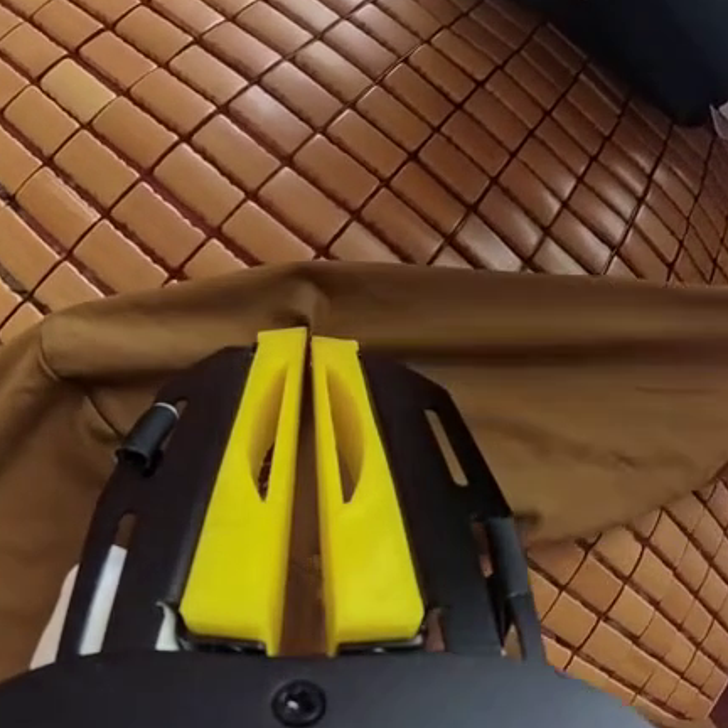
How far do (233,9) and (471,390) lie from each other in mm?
287

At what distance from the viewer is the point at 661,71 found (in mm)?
307

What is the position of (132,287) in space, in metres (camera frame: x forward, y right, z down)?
(0.221, -0.118, -0.038)

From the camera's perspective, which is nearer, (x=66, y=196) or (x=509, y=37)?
(x=66, y=196)

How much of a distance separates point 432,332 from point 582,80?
10.91 inches

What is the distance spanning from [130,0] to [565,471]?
1.361ft

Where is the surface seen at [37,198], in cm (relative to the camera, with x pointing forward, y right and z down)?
(20.7, -17.5, -8.8)

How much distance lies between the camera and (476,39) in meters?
0.306

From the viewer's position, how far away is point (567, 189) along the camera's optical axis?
1.026 feet

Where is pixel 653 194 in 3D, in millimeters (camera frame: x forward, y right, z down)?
(339, 243, -134)

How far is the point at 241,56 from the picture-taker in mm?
249

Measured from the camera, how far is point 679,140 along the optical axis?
363mm

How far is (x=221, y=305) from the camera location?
0.228m

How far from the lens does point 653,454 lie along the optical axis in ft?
0.985

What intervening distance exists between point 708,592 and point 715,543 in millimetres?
45

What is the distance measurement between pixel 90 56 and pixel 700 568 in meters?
0.587

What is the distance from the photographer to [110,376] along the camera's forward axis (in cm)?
20.6

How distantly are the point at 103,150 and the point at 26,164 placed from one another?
0.047 meters

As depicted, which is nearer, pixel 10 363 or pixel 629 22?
pixel 10 363

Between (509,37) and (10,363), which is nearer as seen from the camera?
(10,363)

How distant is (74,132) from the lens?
0.706ft
